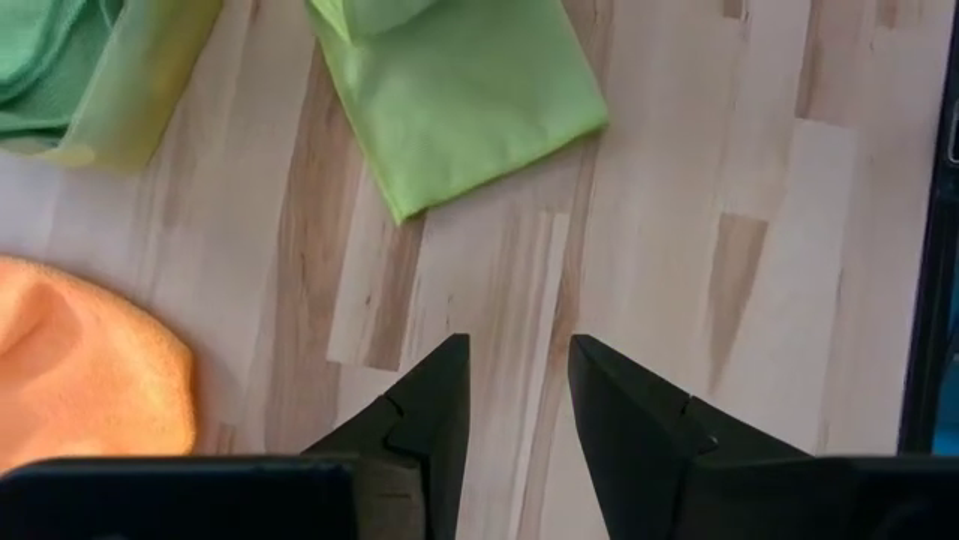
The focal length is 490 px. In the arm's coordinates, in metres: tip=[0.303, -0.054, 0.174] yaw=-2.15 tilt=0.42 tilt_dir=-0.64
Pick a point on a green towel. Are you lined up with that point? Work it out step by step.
Green towel: at (468, 89)
Going straight down, the gripper lands at: (491, 328)
Error right in the image ≈ -0.015 m
Error up in the image ≈ 0.149 m
Image right, in the arm's axes = (cos(yaw), sin(yaw)) = (cos(-2.15), sin(-2.15)) = (-0.547, -0.837)
Image up, in the arm's axes = (-sin(yaw), cos(yaw)) = (0.837, -0.547)
Move = error right · image right + error up · image up = -0.015 · (-0.547, -0.837) + 0.149 · (0.837, -0.547) = (0.133, -0.069) m
Goal = tip + move = (0.303, -0.054) + (0.133, -0.069) = (0.436, -0.123) m
Length of the move = √(0.133² + (-0.069)²) = 0.150 m
Lined up (within 0.02 m)? 0.150 ≥ 0.02, so no
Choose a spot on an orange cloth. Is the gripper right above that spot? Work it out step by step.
Orange cloth: at (95, 365)
Going straight down, the gripper lands at: (491, 328)
Error right in the image ≈ -0.236 m
Error up in the image ≈ -0.022 m
Image right, in the arm's axes = (cos(yaw), sin(yaw)) = (cos(-2.15), sin(-2.15)) = (-0.547, -0.837)
Image up, in the arm's axes = (-sin(yaw), cos(yaw)) = (0.837, -0.547)
Move = error right · image right + error up · image up = -0.236 · (-0.547, -0.837) + (-0.022) · (0.837, -0.547) = (0.111, 0.210) m
Goal = tip + move = (0.303, -0.054) + (0.111, 0.210) = (0.414, 0.156) m
Length of the move = √(0.111² + 0.210²) = 0.238 m
Lined up (within 0.02 m)? 0.238 ≥ 0.02, so no
